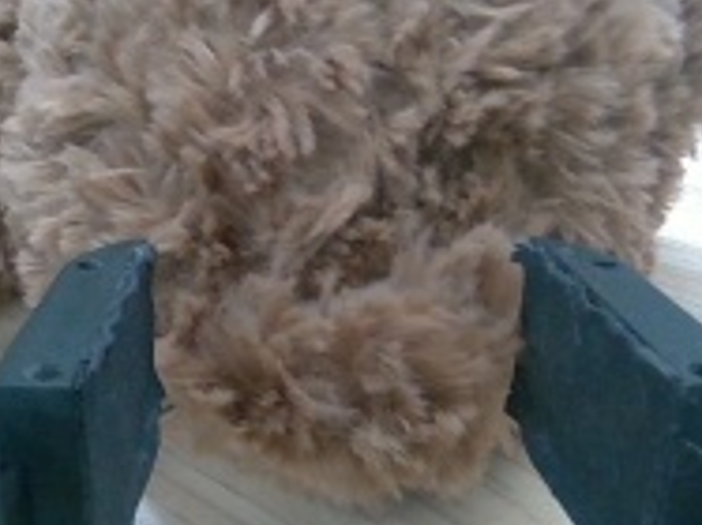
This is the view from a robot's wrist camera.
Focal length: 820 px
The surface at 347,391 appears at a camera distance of 3.7 inches.
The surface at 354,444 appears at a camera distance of 3.7 inches.
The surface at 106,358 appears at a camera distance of 2.8 inches.
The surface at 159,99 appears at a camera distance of 3.9 inches.
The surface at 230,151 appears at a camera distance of 3.8 inches.
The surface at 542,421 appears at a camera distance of 3.5 inches.
